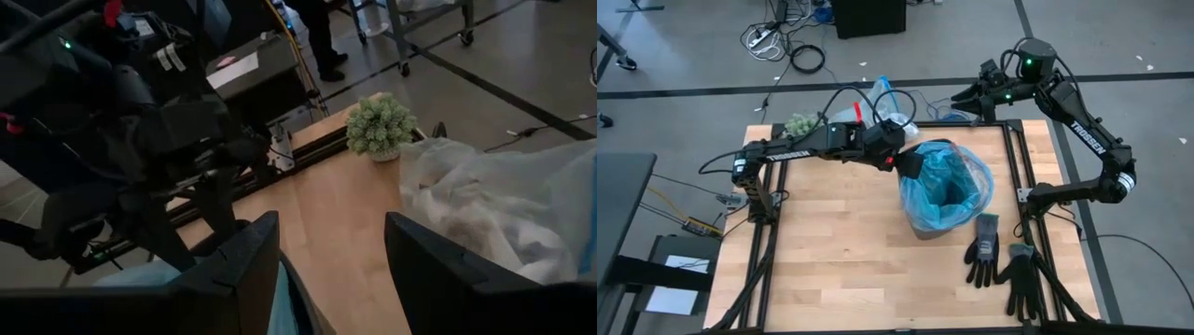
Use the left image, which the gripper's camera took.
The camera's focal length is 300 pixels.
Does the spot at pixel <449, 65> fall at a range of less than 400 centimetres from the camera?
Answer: Yes
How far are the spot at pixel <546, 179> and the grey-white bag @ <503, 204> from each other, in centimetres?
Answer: Around 7.1 centimetres, point to point.
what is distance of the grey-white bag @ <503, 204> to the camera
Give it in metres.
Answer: The grey-white bag @ <503, 204> sits about 0.414 metres away.
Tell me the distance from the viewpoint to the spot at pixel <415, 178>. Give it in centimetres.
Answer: It's 54.8 centimetres away.
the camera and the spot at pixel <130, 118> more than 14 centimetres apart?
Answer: Yes
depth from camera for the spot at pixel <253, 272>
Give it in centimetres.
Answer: Its depth is about 6.8 centimetres.
